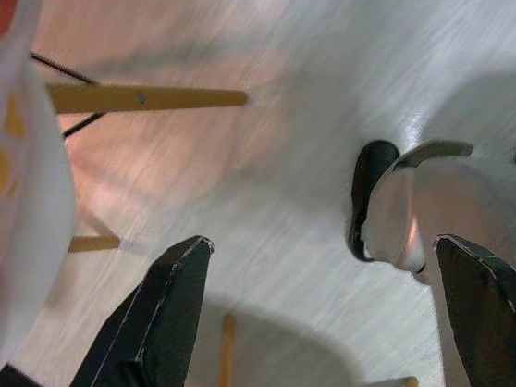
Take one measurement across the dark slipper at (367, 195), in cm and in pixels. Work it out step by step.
Physical size ≈ 18.9 cm
Edge pixels: (352, 253), (382, 141)
Size in pixels = √((382 − 352)² + (253 − 141)²) = 116 px
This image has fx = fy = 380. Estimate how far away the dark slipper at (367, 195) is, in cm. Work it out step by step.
Depth = focal length × physical size ÷ size in pixels = 380 × 18.9 ÷ 116 = 61.9 cm
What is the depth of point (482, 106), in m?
0.57
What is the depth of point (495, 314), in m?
0.08
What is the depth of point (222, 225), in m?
0.66
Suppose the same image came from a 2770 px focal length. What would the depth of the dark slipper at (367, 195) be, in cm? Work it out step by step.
Depth = focal length × physical size ÷ size in pixels = 2770 × 18.9 ÷ 116 = 451.3 cm
